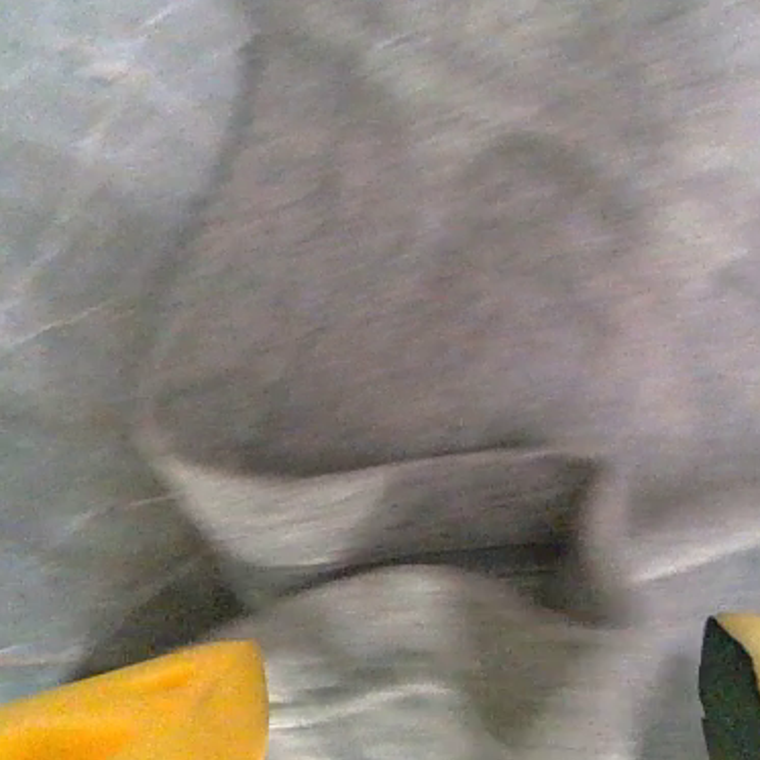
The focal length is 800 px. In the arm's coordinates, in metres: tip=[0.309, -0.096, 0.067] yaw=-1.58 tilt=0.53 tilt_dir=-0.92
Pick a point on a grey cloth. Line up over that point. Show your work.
Grey cloth: at (461, 284)
Where the gripper would land: (359, 527)
Offset right in the picture ≈ 0.023 m
Offset up in the picture ≈ 0.042 m
Picture right, in the arm's axes = (cos(yaw), sin(yaw)) = (cos(-1.58), sin(-1.58)) = (-0.009, -1.000)
Picture up, in the arm's axes = (-sin(yaw), cos(yaw)) = (1.000, -0.009)
Move = offset right · picture right + offset up · picture up = 0.023 · (-0.009, -1.000) + 0.042 · (1.000, -0.009) = (0.042, -0.023) m
Target = tip + move = (0.309, -0.096) + (0.042, -0.023) = (0.351, -0.119) m
Length of the move = √(0.042² + (-0.023)²) = 0.048 m
Lined up before moving (within 0.02 m)? 0.048 ≥ 0.02, so no
